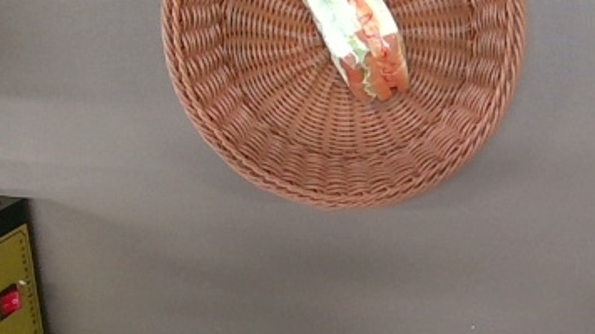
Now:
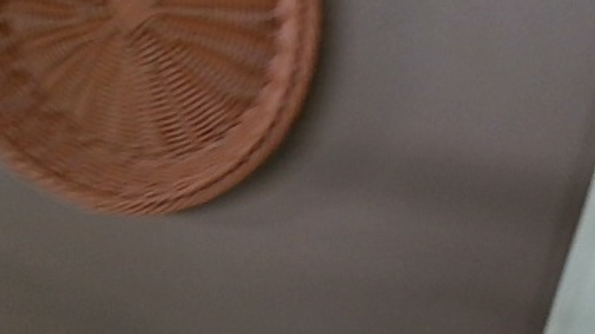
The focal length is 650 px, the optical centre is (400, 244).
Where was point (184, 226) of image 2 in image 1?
[384, 214]
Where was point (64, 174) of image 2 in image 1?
[296, 182]
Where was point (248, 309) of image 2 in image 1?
[441, 278]
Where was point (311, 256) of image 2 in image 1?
[496, 224]
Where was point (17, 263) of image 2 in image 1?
[227, 268]
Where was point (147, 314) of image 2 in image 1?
[350, 296]
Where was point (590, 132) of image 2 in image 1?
out of view
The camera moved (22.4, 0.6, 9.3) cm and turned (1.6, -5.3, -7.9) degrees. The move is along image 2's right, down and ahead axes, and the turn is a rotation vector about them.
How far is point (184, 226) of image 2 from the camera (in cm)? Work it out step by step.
Match in image 1: (384, 214)
Lens distortion: small
Without the rotation = (384, 214) rotated by (-1.6, 5.3, 7.9) degrees = (447, 234)
Shift in x = 447 − 184 = 263 px
Pixels from centre = 447 − 400 = 47 px
Depth = (focal length × move right − pixels from centre × move ahead) ÷ shift = (650 × 22.4 − 47 × 9.3) ÷ 263 = (14560 − 437.1) ÷ 263 = 14122.9 ÷ 263 = 53.7 cm
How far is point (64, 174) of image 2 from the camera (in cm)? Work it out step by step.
Match in image 1: (296, 182)
Lens distortion: small
Without the rotation = (296, 182) rotated by (-1.6, 5.3, 7.9) degrees = (365, 191)
Shift in x = 365 − 64 = 301 px
Pixels from centre = 365 − 400 = -35 px
Depth = (focal length × move right − pixels from centre × move ahead) ÷ shift = (650 × 22.4 − (-35) × 9.3) ÷ 301 = (14560 − (-325.5)) ÷ 301 = 14885.5 ÷ 301 = 49.5 cm
